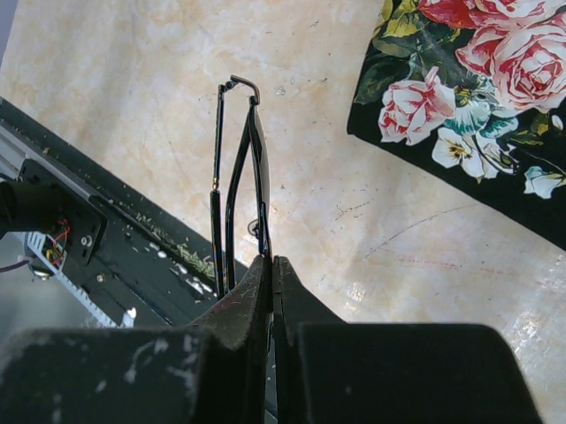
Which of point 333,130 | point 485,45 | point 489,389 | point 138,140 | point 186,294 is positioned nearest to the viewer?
point 489,389

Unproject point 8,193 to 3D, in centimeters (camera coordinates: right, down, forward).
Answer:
(-32.2, -2.6, 40.2)

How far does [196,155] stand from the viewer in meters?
0.369

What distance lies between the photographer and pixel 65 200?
1.489 ft

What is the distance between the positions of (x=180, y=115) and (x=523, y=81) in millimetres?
313

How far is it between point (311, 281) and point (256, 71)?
208 millimetres

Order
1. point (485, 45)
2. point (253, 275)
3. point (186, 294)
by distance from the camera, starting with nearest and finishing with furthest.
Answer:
point (253, 275) → point (485, 45) → point (186, 294)

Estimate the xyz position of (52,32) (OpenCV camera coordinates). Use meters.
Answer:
(-0.331, -0.263, 0.493)

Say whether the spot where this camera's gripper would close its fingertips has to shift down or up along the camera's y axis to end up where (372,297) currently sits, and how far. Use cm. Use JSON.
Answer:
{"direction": "down", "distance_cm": 4.7}

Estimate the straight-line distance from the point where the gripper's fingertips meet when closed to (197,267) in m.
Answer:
0.251

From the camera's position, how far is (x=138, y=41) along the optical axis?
1.355ft

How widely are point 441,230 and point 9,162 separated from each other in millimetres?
621

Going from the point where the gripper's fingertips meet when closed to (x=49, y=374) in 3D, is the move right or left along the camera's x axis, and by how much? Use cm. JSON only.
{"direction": "left", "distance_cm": 1.7}

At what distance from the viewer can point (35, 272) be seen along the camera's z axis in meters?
0.491

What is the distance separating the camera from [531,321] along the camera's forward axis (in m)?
0.234

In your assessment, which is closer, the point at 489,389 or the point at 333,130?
the point at 489,389

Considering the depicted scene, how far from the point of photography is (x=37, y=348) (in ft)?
0.107

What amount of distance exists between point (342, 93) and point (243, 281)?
0.234m

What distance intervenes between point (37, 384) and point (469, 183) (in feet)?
0.828

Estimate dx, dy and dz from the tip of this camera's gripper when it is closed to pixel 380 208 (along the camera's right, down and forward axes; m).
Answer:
(0.083, -0.025, 0.133)

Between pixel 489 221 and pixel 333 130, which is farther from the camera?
pixel 333 130

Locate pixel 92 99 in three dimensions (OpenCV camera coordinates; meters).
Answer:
(-0.250, -0.152, 0.451)

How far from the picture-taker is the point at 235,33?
1.146 ft

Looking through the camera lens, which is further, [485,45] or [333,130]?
[333,130]

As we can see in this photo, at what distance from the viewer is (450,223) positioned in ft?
0.847

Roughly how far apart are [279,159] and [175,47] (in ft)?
0.622

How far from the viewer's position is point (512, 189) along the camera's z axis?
0.218m
